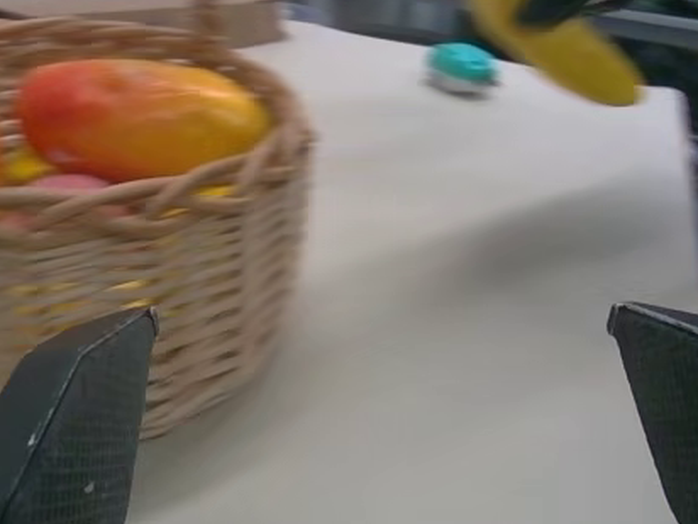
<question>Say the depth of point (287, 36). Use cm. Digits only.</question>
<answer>78.0</answer>
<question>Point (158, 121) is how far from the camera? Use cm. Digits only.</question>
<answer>28.3</answer>
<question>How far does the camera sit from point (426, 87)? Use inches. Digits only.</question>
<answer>26.1</answer>
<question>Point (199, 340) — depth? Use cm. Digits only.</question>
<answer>22.0</answer>
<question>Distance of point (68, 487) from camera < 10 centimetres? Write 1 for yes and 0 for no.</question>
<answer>1</answer>
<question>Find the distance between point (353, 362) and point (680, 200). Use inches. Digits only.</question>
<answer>14.5</answer>
